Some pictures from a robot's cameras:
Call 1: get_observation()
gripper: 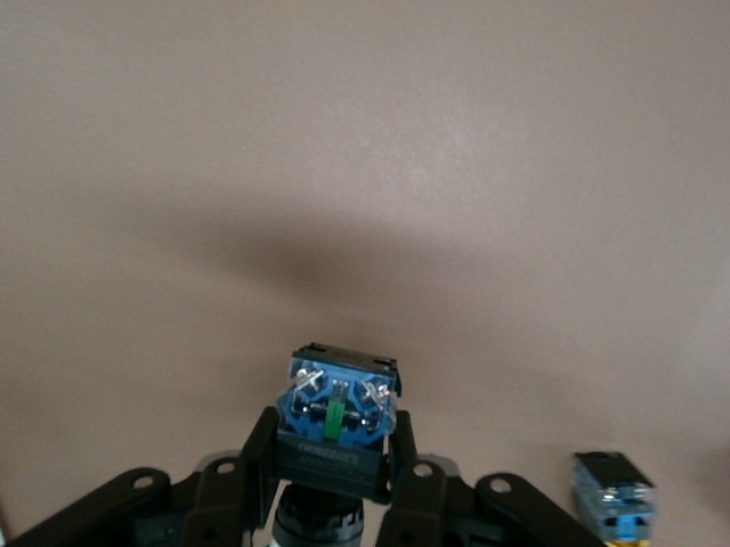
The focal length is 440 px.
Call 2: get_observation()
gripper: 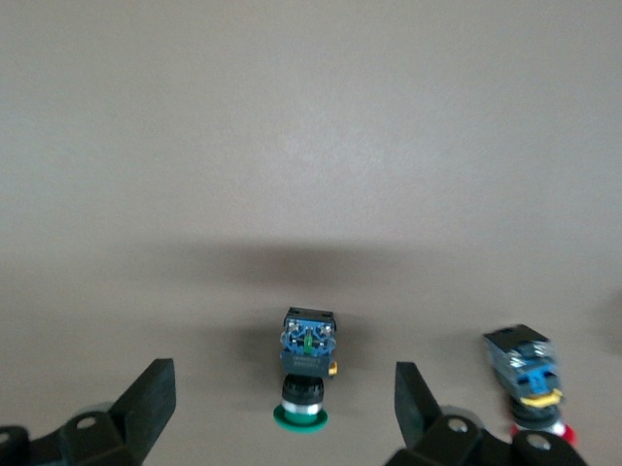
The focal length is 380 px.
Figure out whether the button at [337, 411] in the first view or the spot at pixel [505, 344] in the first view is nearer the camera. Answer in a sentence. Of the spot at pixel [505, 344] in the first view and the button at [337, 411] in the first view, the camera is closer to the button at [337, 411] in the first view.
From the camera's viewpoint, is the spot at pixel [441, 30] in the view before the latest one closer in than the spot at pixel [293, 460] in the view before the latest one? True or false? false
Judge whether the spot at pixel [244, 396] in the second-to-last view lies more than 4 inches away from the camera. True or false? true
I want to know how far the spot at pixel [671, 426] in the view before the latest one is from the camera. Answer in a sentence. Relative to the camera, the spot at pixel [671, 426] in the view before the latest one sits at a depth of 10.5 inches.
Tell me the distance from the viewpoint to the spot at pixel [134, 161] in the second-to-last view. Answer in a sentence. The range from the camera to the spot at pixel [134, 161] in the second-to-last view is 9.5 inches.
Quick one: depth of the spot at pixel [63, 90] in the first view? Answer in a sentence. The spot at pixel [63, 90] in the first view sits 9.2 inches from the camera.
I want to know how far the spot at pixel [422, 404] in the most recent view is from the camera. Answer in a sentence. The spot at pixel [422, 404] in the most recent view appears at a camera distance of 4.6 inches.
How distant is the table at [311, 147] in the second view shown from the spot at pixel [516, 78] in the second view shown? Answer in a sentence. In the real scene, the spot at pixel [516, 78] in the second view shown and the table at [311, 147] in the second view shown are separated by 5.9 inches, point to point.
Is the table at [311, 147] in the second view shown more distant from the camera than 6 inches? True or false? true
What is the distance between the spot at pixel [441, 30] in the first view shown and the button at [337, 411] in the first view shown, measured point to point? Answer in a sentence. The distance of the spot at pixel [441, 30] in the first view shown from the button at [337, 411] in the first view shown is about 7.8 inches.
